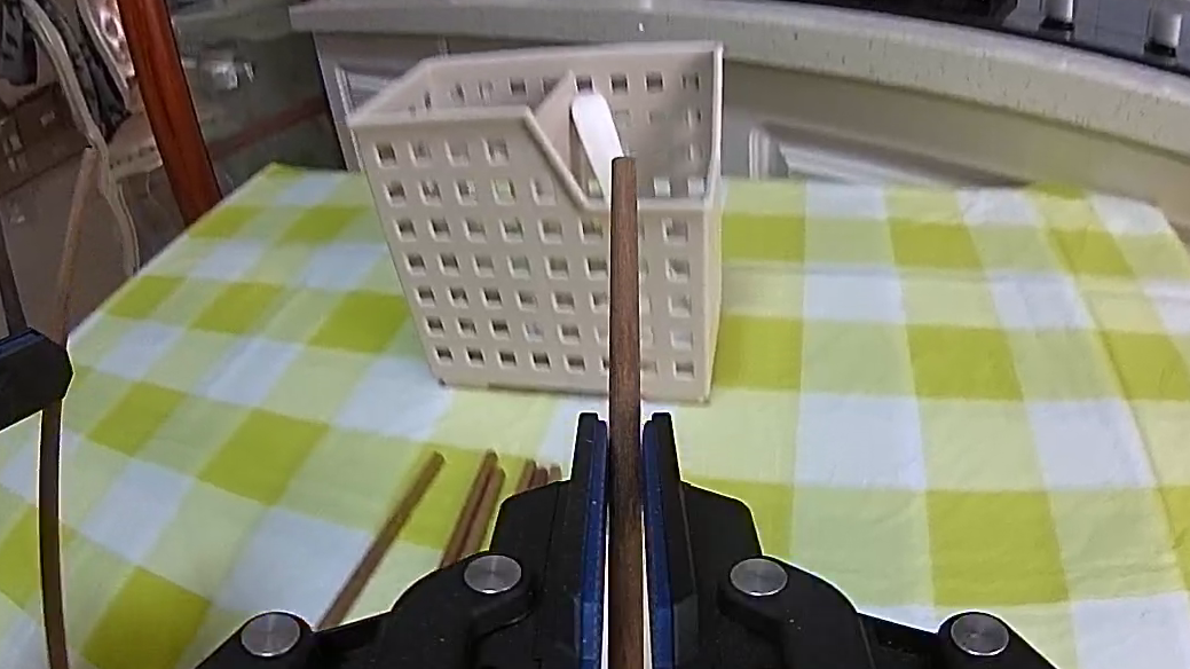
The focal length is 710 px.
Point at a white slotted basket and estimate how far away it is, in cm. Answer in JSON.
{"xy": [493, 209], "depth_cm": 28.4}
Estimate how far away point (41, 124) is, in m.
3.961
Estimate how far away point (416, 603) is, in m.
0.073
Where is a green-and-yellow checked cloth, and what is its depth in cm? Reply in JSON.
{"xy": [995, 400], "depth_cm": 30.2}
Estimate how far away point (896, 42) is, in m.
0.500
